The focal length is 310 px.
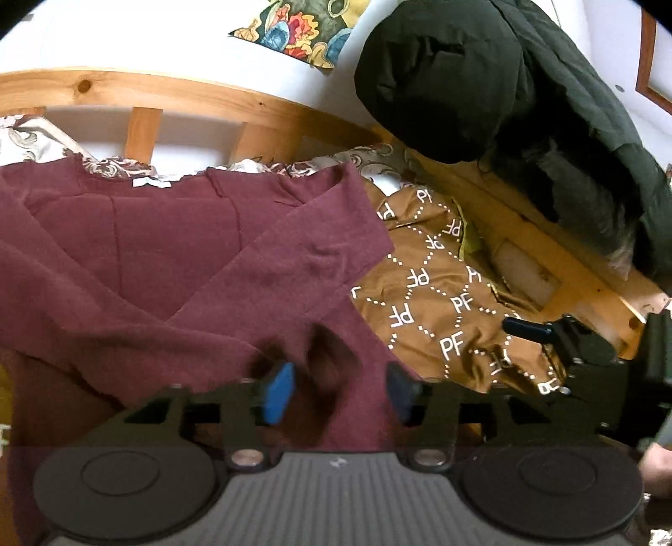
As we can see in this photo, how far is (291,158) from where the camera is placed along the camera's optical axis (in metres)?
0.54

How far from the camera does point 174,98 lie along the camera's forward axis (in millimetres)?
335

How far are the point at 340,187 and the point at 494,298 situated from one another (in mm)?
269

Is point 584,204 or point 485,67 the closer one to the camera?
point 485,67

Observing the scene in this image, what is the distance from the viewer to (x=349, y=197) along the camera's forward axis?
1.193 feet

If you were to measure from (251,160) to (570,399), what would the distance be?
1.717 feet

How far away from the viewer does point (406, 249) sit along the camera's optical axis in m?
0.42

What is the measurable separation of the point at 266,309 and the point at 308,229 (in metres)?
0.10

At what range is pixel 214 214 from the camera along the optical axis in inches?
11.31

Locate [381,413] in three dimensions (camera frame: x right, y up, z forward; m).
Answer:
(0.036, -0.104, 0.247)

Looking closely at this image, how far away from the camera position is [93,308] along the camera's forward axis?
18.4 cm

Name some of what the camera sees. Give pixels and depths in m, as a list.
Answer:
- brown bedspread [437,303]: 0.385 m

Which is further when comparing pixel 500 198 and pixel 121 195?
pixel 500 198

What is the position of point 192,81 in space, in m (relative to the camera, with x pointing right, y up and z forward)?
(-0.213, 0.304, 0.335)

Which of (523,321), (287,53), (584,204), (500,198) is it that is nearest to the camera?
(523,321)

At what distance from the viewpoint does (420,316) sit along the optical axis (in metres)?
0.36

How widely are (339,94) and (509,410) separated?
2.224ft

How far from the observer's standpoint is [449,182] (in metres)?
0.59
